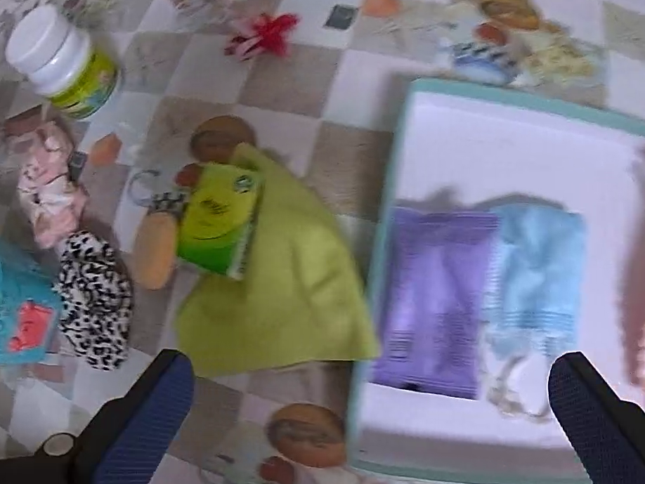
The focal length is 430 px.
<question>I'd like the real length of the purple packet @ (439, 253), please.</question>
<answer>0.101 meters</answer>
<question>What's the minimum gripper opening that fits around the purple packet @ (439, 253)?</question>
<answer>0.052 meters</answer>
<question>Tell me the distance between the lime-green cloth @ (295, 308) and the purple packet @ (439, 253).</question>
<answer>0.088 meters</answer>
